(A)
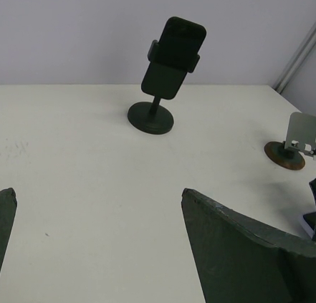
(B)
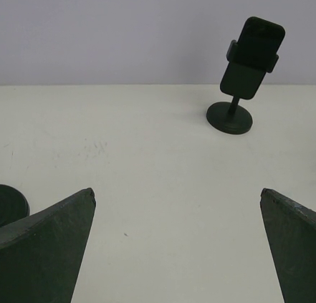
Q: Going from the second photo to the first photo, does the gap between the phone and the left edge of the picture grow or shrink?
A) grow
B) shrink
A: B
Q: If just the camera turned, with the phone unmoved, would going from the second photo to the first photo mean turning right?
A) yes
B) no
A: A
